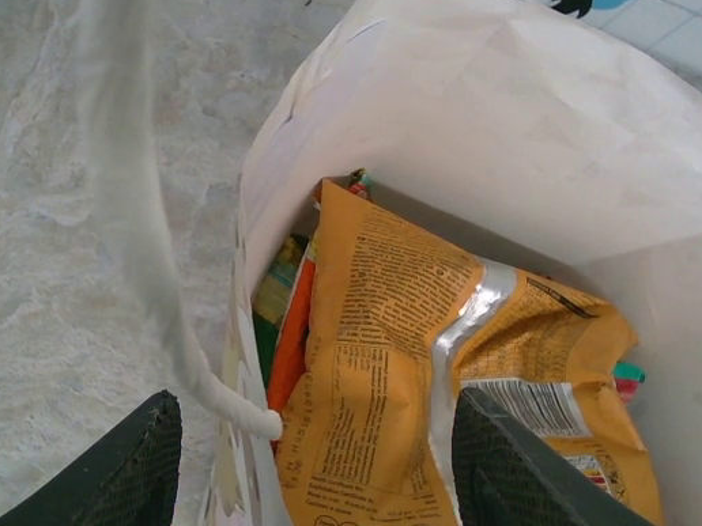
Query: The gripper must shift which way to line up with the white paper carrier bag near (479, 102), left or right?
Result: right
Query: Still short of the white paper carrier bag near (479, 102) after the jaws advance 16 centimeters straight ahead?
Result: nope
